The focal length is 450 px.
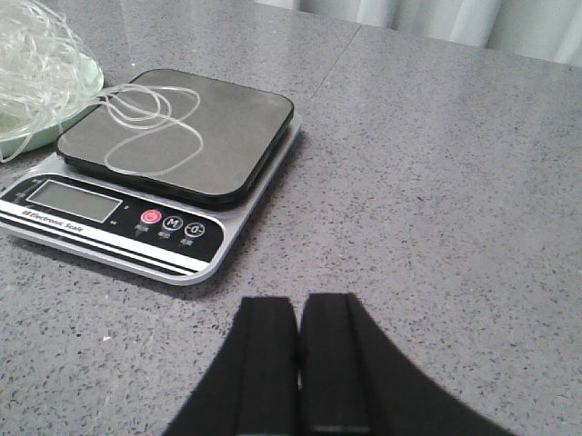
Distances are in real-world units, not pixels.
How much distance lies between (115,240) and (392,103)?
0.32 m

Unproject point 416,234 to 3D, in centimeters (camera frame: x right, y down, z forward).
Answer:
(9.1, 2.0, 32.0)

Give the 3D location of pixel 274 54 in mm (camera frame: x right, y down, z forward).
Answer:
(-17, -183, 535)

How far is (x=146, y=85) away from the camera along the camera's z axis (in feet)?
1.21

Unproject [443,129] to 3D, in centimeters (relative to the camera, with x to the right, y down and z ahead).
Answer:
(15.0, -7.5, 43.5)

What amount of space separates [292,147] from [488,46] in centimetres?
40.1

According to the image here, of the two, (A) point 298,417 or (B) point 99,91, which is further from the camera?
(B) point 99,91

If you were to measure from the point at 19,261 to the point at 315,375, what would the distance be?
9.96 inches

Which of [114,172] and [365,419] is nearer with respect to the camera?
[365,419]

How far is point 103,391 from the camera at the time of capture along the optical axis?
0.717 ft

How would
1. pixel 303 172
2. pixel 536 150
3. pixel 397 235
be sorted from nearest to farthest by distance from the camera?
pixel 397 235 < pixel 303 172 < pixel 536 150

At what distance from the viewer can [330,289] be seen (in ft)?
0.91

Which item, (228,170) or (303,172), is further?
(303,172)

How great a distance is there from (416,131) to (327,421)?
0.39 metres

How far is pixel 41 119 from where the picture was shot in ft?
1.12

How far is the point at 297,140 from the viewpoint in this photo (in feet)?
1.31

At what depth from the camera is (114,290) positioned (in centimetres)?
26.2

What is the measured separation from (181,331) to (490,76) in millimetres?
474

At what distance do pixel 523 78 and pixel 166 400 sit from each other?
53.4cm

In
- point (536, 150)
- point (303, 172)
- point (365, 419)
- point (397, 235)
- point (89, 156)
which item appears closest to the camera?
point (365, 419)

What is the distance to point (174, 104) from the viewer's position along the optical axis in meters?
0.35

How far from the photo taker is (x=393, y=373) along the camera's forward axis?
77 millimetres

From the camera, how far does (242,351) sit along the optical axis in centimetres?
8.7
